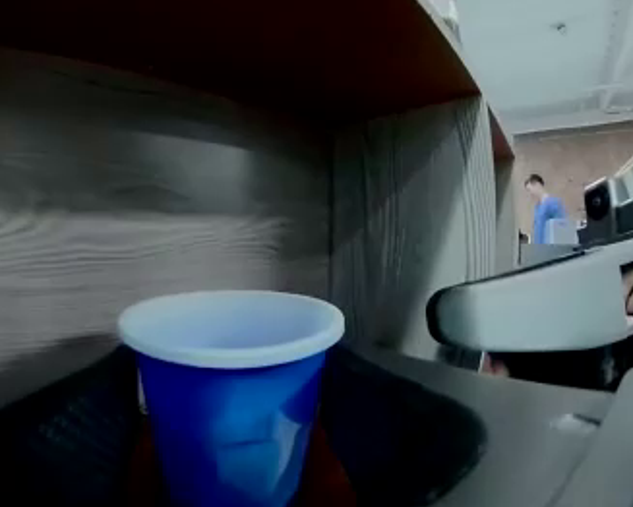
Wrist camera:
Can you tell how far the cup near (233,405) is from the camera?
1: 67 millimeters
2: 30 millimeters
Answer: 1
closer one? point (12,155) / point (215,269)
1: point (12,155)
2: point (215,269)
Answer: 1
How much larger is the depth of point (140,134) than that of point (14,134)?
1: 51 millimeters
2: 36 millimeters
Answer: 1
